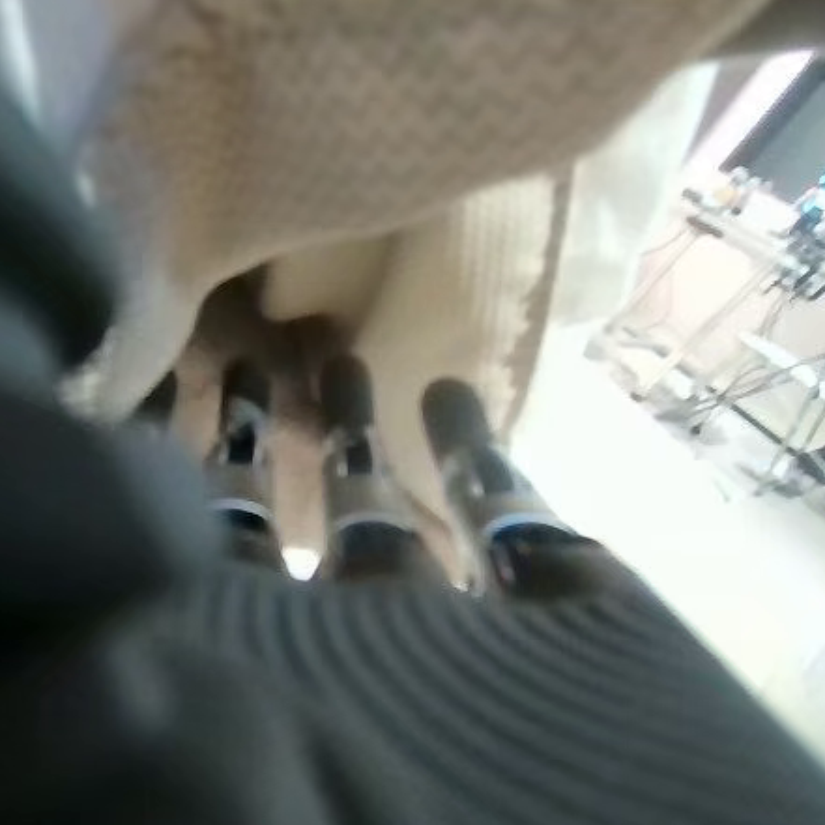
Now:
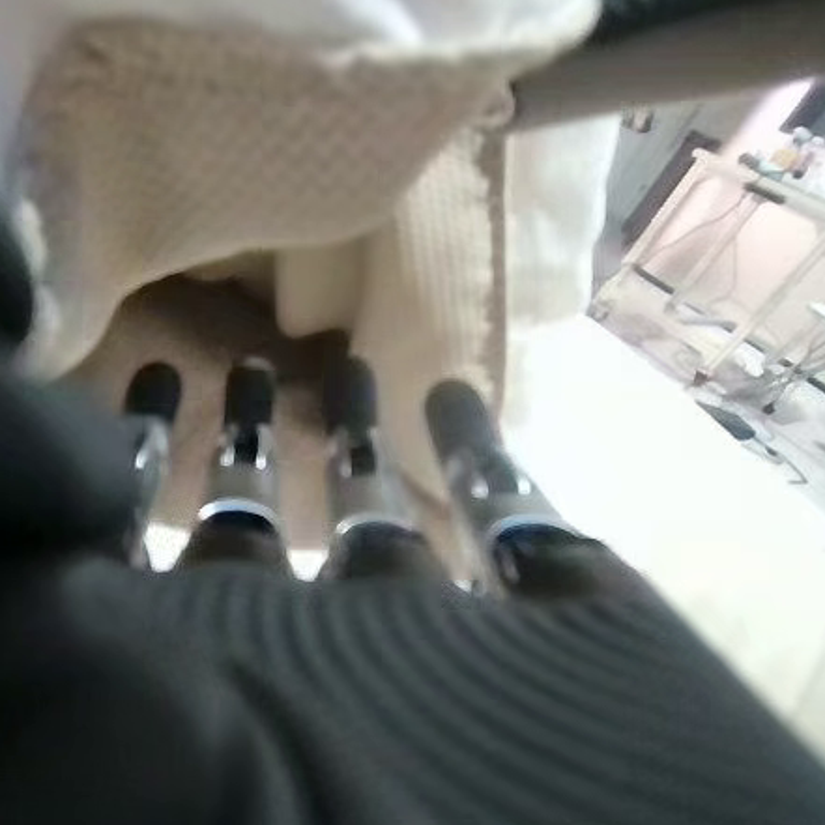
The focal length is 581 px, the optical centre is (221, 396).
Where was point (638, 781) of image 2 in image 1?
on the gripper
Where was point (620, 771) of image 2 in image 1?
on the gripper
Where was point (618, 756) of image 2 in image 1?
on the gripper
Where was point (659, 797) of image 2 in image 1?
on the gripper
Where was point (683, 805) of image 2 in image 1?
on the gripper
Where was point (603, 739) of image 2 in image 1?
on the gripper
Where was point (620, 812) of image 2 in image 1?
on the gripper
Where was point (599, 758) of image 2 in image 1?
on the gripper
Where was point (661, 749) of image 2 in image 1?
on the gripper
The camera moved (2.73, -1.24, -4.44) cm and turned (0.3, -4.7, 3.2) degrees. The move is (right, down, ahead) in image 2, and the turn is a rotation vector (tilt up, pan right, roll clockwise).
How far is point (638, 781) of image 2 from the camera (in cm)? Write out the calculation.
Match in image 1: it moves with the camera, so can't triangulate
Estimated depth ≈ 4.8 cm
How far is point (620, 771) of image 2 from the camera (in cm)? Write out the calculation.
Match in image 1: it moves with the camera, so can't triangulate
Estimated depth ≈ 4.9 cm
